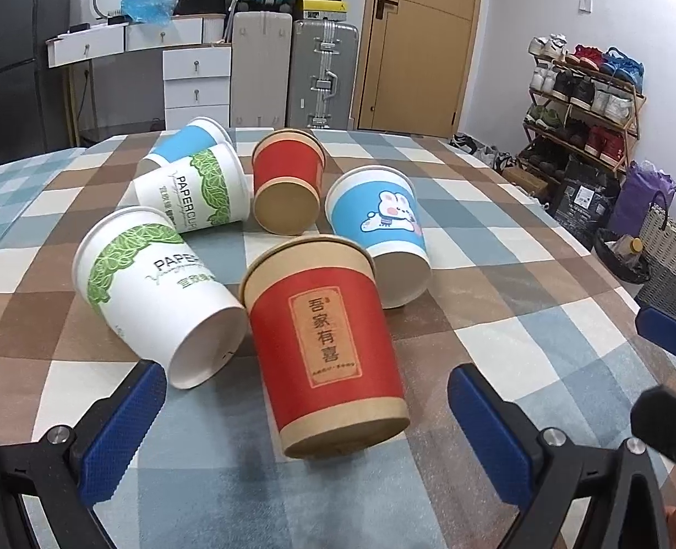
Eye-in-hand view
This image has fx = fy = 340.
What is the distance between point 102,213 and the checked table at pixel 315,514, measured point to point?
13.2 inches
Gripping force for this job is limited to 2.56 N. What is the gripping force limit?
2.56 N
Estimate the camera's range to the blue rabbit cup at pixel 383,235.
8.6 inches
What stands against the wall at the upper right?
It is a rack filled with shoes.
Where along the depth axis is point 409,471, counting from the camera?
5.9 inches
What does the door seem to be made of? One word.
Wood
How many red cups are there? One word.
Two
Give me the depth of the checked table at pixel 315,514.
5.0 inches
